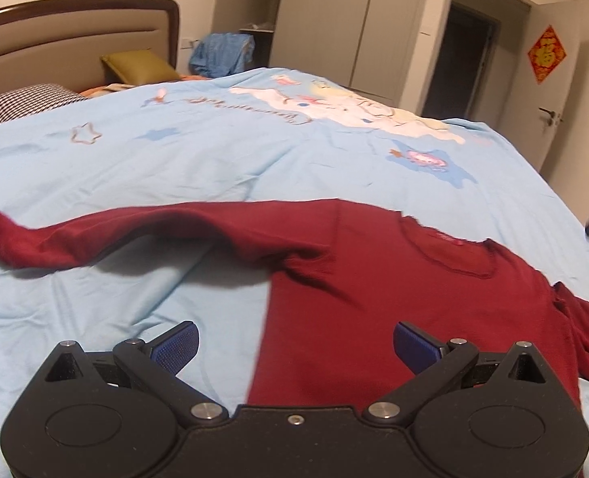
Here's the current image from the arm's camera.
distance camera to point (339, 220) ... 41.7 cm
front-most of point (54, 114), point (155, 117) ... Point (54, 114)
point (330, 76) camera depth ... 256.1 cm
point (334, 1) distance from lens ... 213.8 cm
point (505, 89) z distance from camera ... 211.0 cm
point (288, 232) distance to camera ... 35.8 cm
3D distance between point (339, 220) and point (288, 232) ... 9.3 cm
